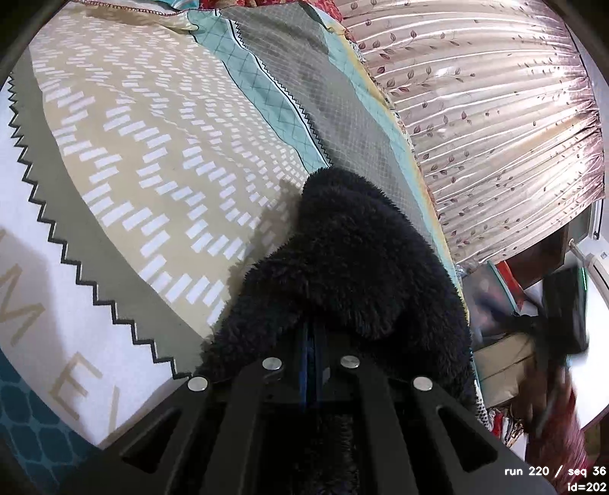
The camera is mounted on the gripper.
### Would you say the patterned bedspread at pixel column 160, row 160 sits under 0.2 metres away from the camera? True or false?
True.

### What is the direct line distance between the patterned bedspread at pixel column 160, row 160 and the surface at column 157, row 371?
Around 0.102 metres.

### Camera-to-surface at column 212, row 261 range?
Around 0.107 metres.

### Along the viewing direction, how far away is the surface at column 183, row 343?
Around 0.075 metres.

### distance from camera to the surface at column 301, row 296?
Around 0.097 metres.

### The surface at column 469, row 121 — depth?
Around 0.864 metres.

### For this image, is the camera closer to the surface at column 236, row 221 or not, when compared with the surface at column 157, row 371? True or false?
False.

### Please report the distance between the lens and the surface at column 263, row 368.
Around 0.071 metres.

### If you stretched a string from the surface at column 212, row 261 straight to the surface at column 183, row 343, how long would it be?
Around 0.044 metres.

